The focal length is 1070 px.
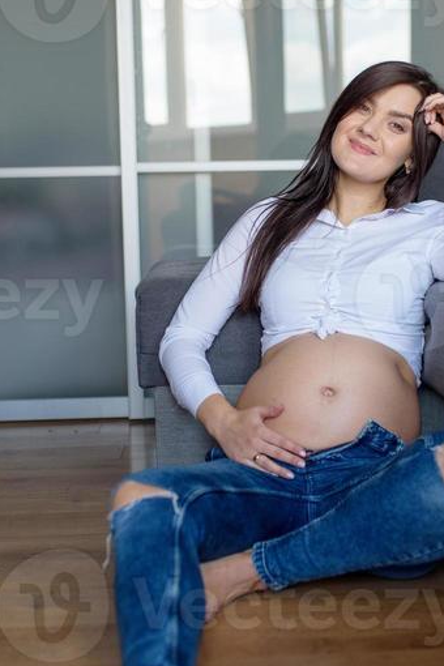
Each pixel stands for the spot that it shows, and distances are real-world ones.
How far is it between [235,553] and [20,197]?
6.37 feet

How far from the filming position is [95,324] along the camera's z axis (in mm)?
3344

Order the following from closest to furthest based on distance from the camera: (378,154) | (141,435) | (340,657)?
1. (340,657)
2. (378,154)
3. (141,435)

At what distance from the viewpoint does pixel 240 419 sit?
1641mm

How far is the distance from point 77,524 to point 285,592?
606 mm

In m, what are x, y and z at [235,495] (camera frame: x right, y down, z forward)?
(0.02, 0.23, 1.55)

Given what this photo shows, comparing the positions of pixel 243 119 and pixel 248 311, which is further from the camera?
pixel 243 119

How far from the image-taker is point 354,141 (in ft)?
5.95

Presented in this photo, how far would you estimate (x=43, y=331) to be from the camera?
3332 millimetres

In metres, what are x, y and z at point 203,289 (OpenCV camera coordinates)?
(-0.03, -0.08, 1.93)

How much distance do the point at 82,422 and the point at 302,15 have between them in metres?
1.40

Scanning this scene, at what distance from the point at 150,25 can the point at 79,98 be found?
0.31 metres

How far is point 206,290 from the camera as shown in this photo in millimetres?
1930

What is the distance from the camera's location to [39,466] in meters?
2.71

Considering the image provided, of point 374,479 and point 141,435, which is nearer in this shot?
point 374,479

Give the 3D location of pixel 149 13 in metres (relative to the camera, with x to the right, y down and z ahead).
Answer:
(-0.22, -0.96, 3.25)

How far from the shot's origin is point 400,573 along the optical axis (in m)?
1.69

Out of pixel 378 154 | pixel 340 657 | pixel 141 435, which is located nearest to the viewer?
pixel 340 657

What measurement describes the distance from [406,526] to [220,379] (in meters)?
0.77

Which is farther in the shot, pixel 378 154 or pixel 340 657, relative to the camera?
pixel 378 154

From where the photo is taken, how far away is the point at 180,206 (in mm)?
3300

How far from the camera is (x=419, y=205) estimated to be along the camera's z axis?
6.38 feet

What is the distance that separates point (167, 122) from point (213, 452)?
174 cm
